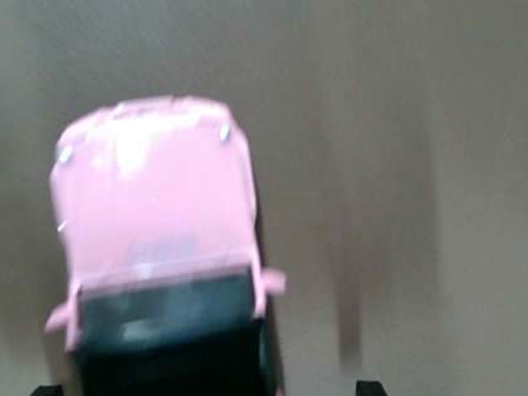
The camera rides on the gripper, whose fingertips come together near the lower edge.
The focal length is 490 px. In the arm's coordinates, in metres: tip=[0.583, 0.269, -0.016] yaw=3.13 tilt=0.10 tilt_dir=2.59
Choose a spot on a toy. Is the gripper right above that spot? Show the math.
Toy: pixel (158, 227)
Where the gripper would land: (212, 393)
Error right in the picture ≈ -0.014 m
Error up in the picture ≈ 0.061 m
Picture right, in the arm's axes = (cos(yaw), sin(yaw)) = (cos(3.13), sin(3.13)) = (-1.000, 0.012)
Picture up, in the arm's axes = (-sin(yaw), cos(yaw)) = (-0.012, -1.000)
Move = error right × picture right + error up × picture up = -0.014 × (-1.000, 0.012) + 0.061 × (-0.012, -1.000) = (0.013, -0.061) m
Target = tip + move = (0.583, 0.269) + (0.013, -0.061) = (0.596, 0.208) m
Distance to move = √(0.013² + (-0.061)²) = 0.062 m
Lined up (within 0.02 m)? 0.062 ≥ 0.02, so no
